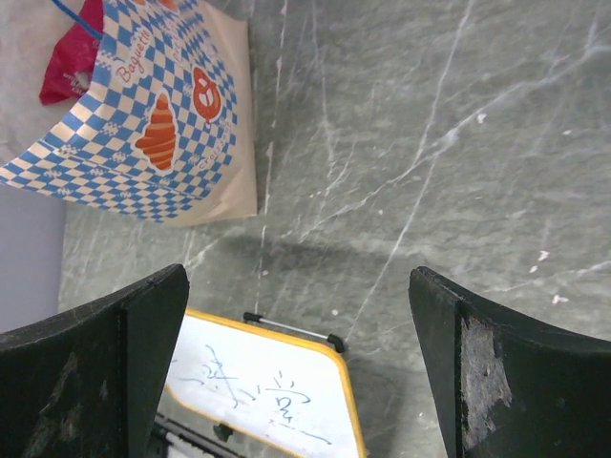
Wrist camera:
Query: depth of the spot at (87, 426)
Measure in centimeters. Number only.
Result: 8
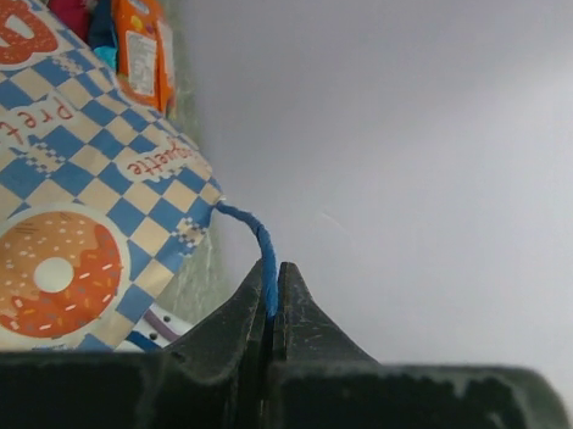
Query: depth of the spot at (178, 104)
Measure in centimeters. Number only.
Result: 78
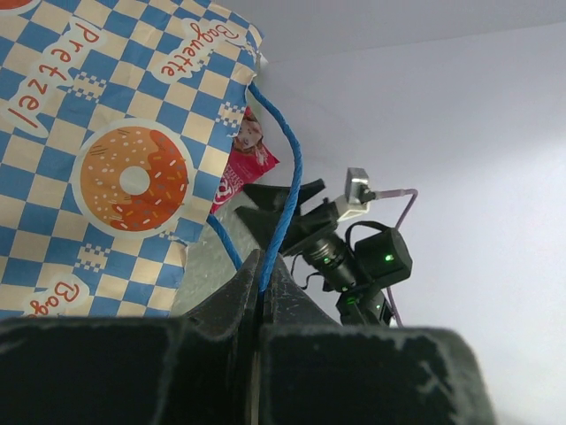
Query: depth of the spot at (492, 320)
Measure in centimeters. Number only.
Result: 79
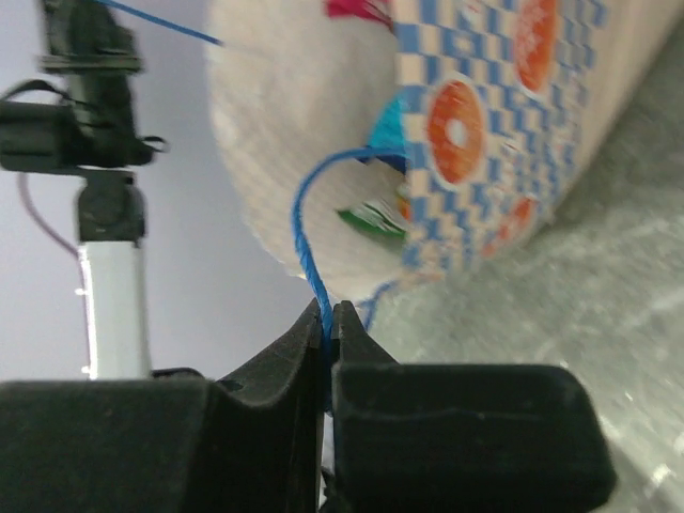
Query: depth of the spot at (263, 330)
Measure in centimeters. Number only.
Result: 79
